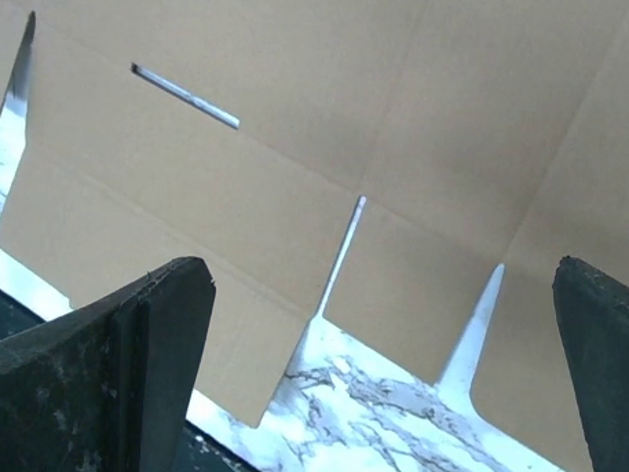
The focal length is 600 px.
**Which vertical rule-of-thirds line is the cardboard at pixel (622, 65) farther from: right or left?**
left

**If this photo were rotated 90 degrees counterclockwise, would the slit at pixel (216, 113) end up nearer the bottom or top?**
bottom

